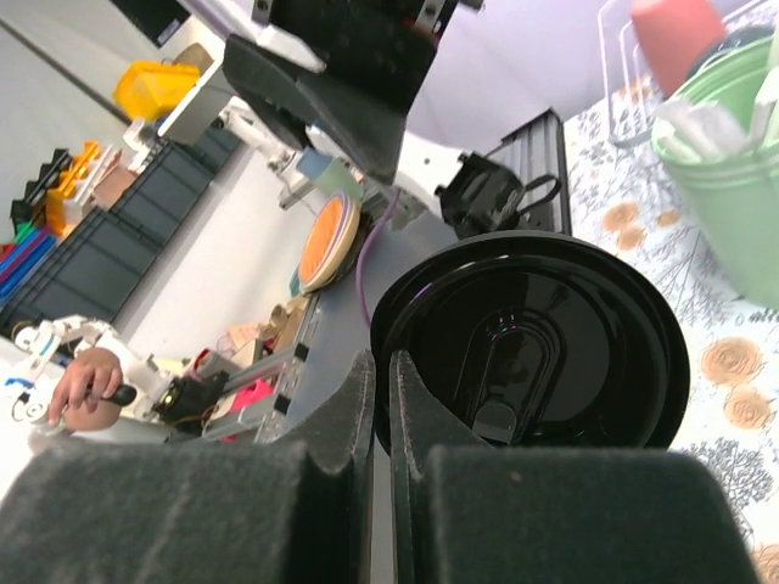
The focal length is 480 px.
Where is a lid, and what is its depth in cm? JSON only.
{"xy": [537, 335], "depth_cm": 14.8}
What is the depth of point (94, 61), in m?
2.393
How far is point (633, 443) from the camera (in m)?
0.141
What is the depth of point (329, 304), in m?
0.941
